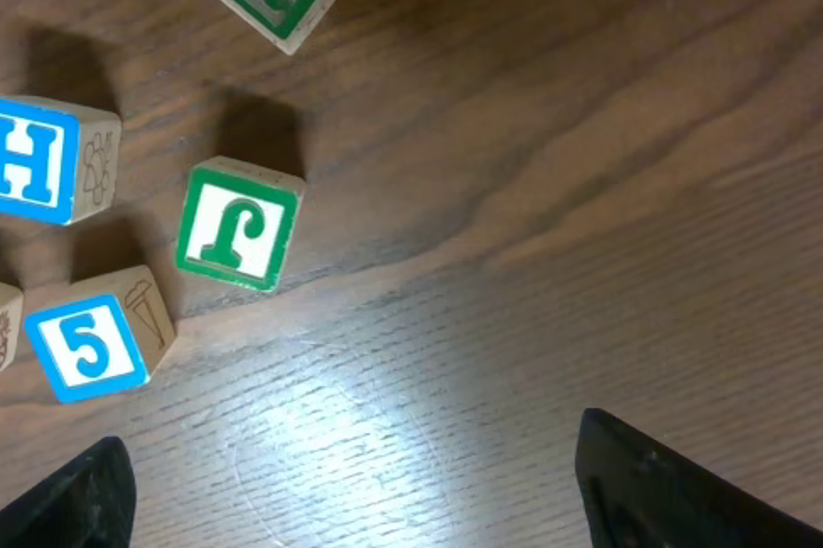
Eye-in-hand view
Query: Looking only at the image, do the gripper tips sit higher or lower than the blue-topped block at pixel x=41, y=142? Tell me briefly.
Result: The gripper tips are lower in the image.
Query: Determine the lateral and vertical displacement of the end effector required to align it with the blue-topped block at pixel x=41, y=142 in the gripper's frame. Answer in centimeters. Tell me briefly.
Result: It's 7.9 centimeters left and 4.2 centimeters up.
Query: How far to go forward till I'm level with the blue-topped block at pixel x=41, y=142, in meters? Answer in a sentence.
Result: Along the gripper's pointing direction, the blue-topped block at pixel x=41, y=142 lies ahead of the fingertips by 0.072 meters.
